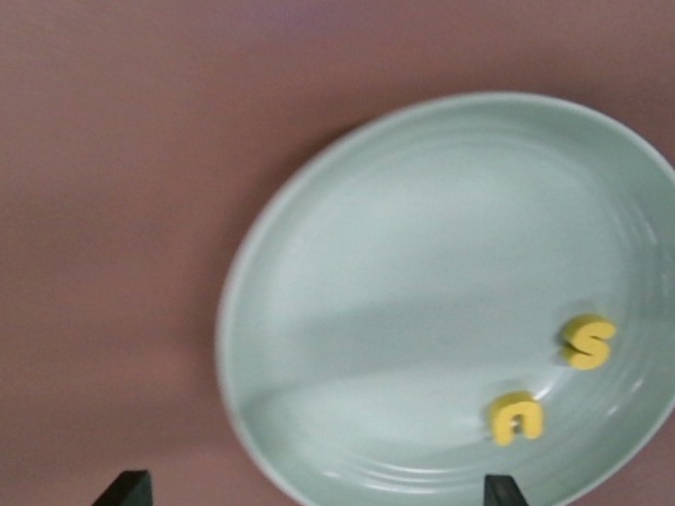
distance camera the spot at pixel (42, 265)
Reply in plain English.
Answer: In camera coordinates, the spot at pixel (42, 265) has a depth of 8.6 inches.
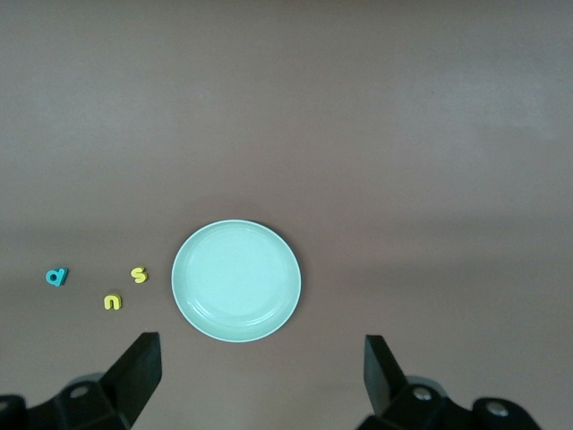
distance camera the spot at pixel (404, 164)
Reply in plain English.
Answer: In camera coordinates, the spot at pixel (404, 164) has a depth of 20.6 inches.
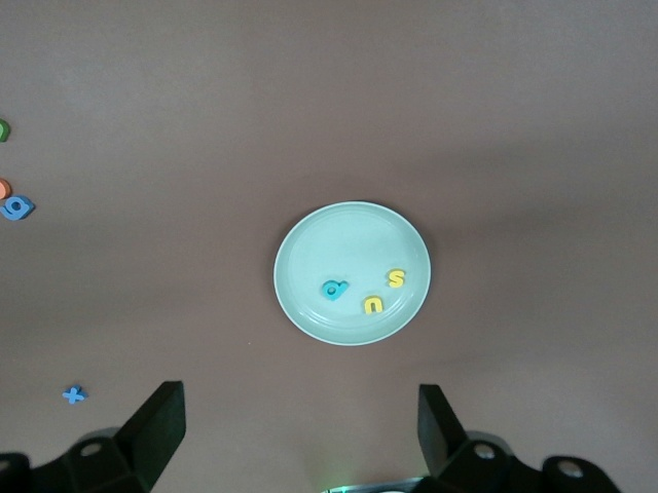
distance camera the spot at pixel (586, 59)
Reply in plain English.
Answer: In camera coordinates, the spot at pixel (586, 59) has a depth of 17.6 inches.
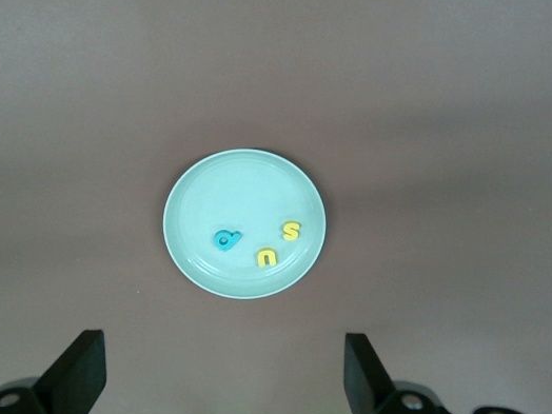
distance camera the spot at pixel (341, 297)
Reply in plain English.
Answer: In camera coordinates, the spot at pixel (341, 297) has a depth of 22.5 inches.
